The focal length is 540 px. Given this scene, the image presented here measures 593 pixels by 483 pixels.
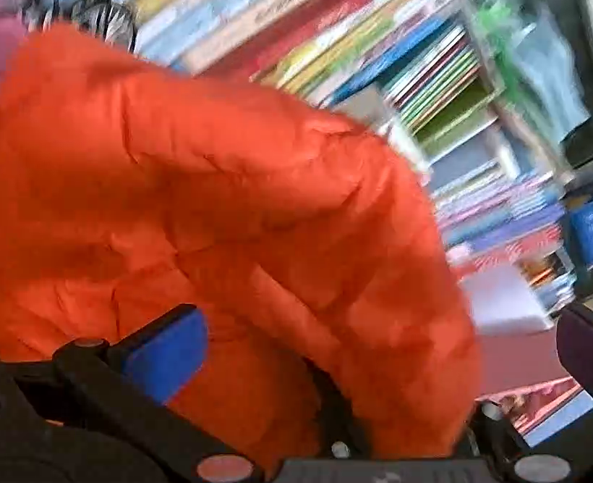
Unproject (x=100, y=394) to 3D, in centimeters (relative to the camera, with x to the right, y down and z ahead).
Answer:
(-3.2, 2.5, 8.1)

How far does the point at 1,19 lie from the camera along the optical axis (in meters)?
0.32

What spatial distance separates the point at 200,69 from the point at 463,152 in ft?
1.05

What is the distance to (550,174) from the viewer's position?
0.65m

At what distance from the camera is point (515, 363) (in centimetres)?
66.2

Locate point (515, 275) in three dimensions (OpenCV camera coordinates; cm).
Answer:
(31.8, 5.4, 74.3)

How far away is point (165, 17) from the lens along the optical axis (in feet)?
1.35

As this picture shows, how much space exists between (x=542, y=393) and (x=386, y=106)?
1.423ft

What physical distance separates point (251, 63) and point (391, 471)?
404mm

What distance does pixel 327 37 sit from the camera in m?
0.48

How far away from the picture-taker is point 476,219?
684mm

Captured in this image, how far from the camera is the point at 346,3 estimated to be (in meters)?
0.39

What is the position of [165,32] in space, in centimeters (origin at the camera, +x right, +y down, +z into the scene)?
(-11.4, -17.0, 42.0)

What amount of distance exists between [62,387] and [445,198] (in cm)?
57.3

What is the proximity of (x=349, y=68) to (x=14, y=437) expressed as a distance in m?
0.50

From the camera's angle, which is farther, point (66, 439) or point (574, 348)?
point (574, 348)

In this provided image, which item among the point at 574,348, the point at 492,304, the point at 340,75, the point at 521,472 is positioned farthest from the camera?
the point at 492,304

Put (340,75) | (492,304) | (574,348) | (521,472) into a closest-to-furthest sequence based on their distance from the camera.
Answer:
1. (521,472)
2. (574,348)
3. (340,75)
4. (492,304)

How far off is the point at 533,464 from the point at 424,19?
49.2 centimetres

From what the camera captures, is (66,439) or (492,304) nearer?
(66,439)

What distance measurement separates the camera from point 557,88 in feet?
1.95

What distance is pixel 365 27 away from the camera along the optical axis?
1.568 feet

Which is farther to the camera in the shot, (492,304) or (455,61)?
(492,304)
